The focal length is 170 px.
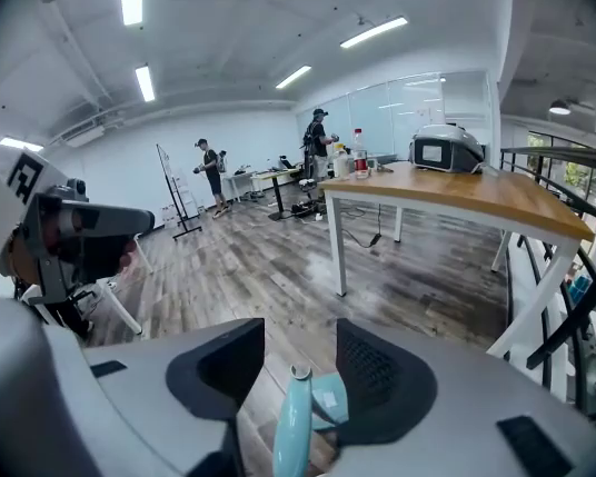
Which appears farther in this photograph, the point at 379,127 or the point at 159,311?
the point at 379,127

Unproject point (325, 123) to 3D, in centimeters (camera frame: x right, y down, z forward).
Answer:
(79.1, -341.3, 440.4)

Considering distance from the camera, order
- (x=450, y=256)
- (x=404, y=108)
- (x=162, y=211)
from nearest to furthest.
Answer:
1. (x=450, y=256)
2. (x=404, y=108)
3. (x=162, y=211)

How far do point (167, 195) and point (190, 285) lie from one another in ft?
12.49

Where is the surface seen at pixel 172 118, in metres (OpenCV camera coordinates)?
(-3.418, -3.238, 3.389)

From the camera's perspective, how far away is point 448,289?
91.8cm

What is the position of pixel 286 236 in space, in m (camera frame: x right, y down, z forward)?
(-0.152, -0.029, 2.172)

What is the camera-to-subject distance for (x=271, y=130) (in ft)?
16.46

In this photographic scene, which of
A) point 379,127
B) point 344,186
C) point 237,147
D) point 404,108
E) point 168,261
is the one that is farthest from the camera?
point 237,147

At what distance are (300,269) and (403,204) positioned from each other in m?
1.10

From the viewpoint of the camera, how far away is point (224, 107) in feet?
13.15

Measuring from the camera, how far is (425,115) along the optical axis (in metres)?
2.41

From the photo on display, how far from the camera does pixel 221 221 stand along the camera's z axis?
131.42 inches

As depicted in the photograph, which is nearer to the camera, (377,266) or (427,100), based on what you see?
(377,266)

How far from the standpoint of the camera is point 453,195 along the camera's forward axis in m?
0.37

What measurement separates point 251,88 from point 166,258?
5126 mm

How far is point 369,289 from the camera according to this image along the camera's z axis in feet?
3.68

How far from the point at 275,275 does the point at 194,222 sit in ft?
10.99

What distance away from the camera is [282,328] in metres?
0.98

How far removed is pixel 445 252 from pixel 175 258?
130.44 inches

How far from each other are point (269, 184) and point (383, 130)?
3.90 m

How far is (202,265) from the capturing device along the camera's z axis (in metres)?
1.86

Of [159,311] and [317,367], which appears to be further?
[159,311]
